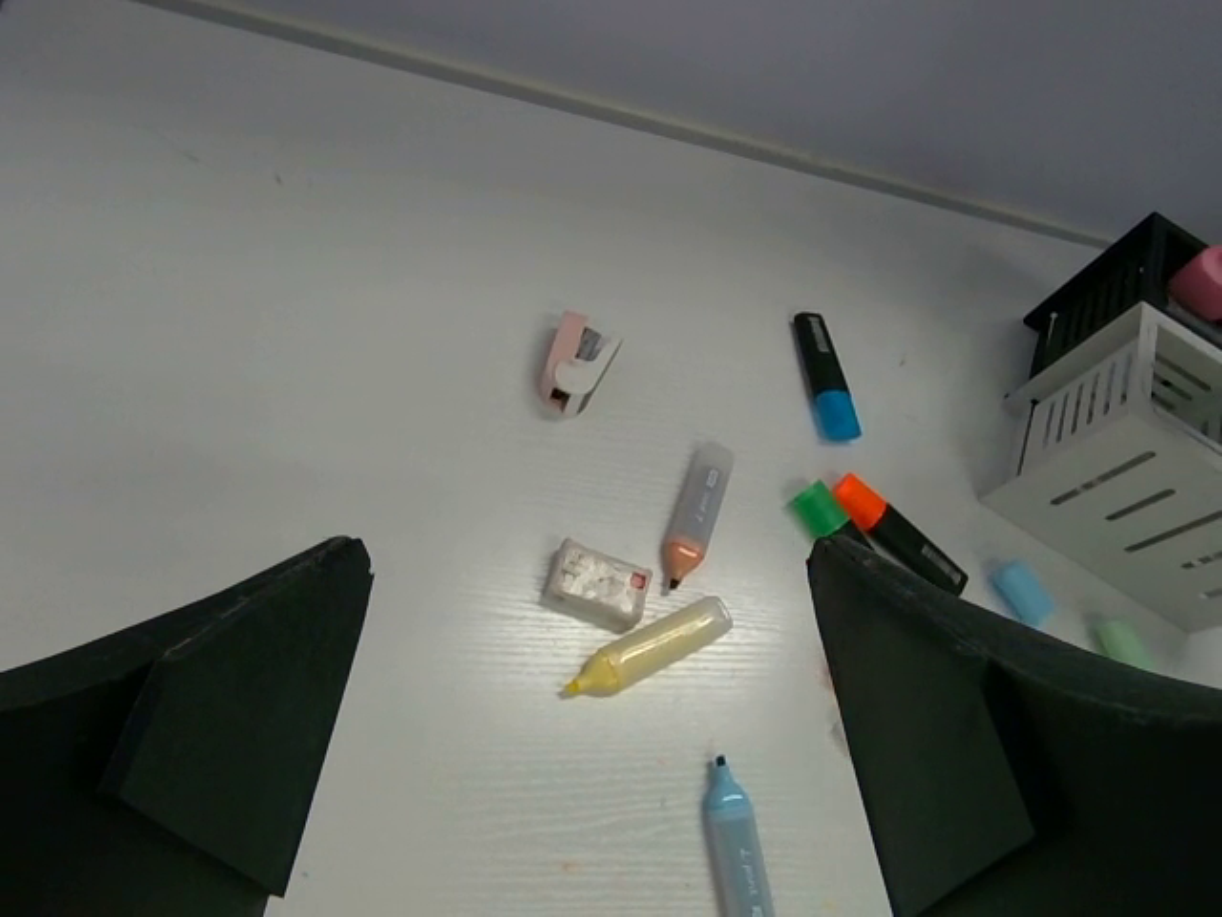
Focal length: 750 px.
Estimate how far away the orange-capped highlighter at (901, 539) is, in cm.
48.5
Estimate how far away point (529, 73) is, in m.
0.617
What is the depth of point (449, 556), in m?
0.398
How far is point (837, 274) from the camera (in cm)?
60.0
